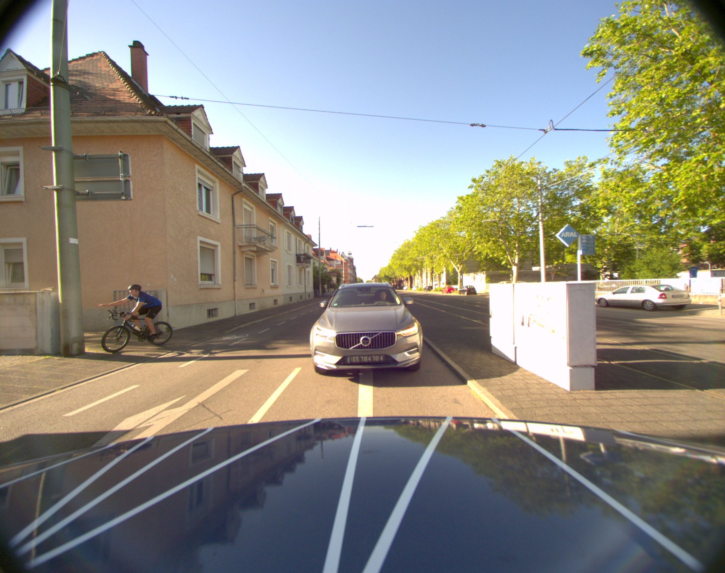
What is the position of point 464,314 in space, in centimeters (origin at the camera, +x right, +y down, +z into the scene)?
(506, 128, 1283)

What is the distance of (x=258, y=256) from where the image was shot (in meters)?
16.9

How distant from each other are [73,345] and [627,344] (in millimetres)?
13060

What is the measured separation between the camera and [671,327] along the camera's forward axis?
26.7ft

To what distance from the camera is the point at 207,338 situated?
29.8 ft

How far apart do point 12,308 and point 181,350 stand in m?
3.42

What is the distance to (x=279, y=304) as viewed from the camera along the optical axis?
21033mm

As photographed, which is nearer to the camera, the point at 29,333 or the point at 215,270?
the point at 29,333

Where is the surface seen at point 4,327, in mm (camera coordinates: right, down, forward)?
(-8181, 859, 5801)

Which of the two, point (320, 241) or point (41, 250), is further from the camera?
point (320, 241)

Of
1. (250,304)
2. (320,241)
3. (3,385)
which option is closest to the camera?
(3,385)

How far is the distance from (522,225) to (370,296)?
105 ft

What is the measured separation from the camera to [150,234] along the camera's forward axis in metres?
9.18

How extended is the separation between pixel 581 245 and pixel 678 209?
36.5ft

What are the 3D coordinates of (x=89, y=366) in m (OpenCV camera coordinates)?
(-6.20, 1.75, 5.75)

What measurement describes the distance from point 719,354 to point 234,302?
16.7 m

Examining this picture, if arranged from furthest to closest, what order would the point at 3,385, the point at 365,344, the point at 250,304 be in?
the point at 250,304
the point at 3,385
the point at 365,344

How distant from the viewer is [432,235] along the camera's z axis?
4460cm

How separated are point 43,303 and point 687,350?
14.3m

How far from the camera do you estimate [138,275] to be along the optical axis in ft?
30.4

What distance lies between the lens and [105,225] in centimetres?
920

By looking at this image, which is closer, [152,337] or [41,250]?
[152,337]

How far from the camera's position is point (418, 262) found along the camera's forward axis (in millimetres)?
72115
